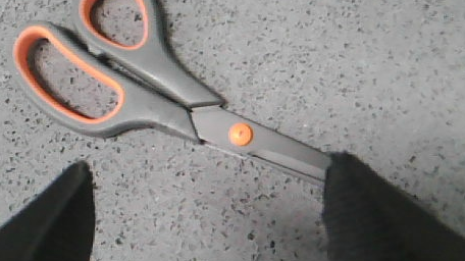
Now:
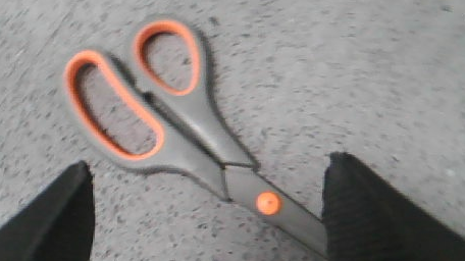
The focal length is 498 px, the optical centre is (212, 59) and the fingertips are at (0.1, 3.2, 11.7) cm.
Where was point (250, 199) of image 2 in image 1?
[222, 135]
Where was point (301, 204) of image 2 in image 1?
[274, 129]
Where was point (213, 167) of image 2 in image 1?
[179, 111]
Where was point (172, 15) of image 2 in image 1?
out of view
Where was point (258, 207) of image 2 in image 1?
[231, 141]
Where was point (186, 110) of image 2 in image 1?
[142, 63]
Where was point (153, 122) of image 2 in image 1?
[113, 83]
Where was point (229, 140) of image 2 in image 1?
[192, 82]
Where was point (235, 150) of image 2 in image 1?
[199, 91]
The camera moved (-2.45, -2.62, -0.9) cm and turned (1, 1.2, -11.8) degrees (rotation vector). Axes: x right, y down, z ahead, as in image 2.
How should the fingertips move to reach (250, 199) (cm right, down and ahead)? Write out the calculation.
In image 1: (222, 135)
Lens distortion: small
Corrected for the turn = (222, 135) rotated by (-1, -1.2, 11.8) degrees = (195, 143)
Disparity in y = 143 − 199 = -56 px
Pixels from centre = 143 − 59 = 84 px
Depth = (focal length × move down − pixels from centre × move ahead) / disparity = (498 × (-2.62) − 84 × (-0.9)) / (-56) = (-1304.76 − (-75.6)) / (-56) = -1229.16 / (-56) = 21.9 cm
Right of the camera = (x − centre x) × depth / focal length = (250 − 212) × 21.9 / 498 = 1.7 cm
Down from the camera = (y − centre y) × depth / focal length = (199 − 59) × 21.9 / 498 = 6.2 cm
From the fingertips = (right, down, depth) − fingertips = (1.7, 6.2, 21.9) − (0.1, 3.2, 11.7) = (1.6, 3.0, 10.2) cm
Would closing now pinch that exact spot? no
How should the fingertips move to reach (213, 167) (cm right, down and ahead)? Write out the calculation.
In image 1: (179, 111)
Lens distortion: small
Corrected for the turn = (179, 111) rotated by (-1, -1.2, 11.8) degrees = (158, 111)
Disparity in y = 111 − 167 = -56 px
Pixels from centre = 111 − 59 = 52 px
Depth = (focal length × move down − pixels from centre × move ahead) / disparity = (498 × (-2.62) − 52 × (-0.9)) / (-56) = (-1304.76 − (-46.8)) / (-56) = -1257.96 / (-56) = 22.5 cm
Right of the camera = (x − centre x) × depth / focal length = (213 − 212) × 22.5 / 498 = 0.0 cm
Down from the camera = (y − centre y) × depth / focal length = (167 − 59) × 22.5 / 498 = 4.9 cm
From the fingertips = (right, down, depth) − fingertips = (0.0, 4.9, 22.5) − (0.1, 3.2, 11.7) = (-0.1, 1.7, 10.8) cm
Would closing now pinch that exact spot? no
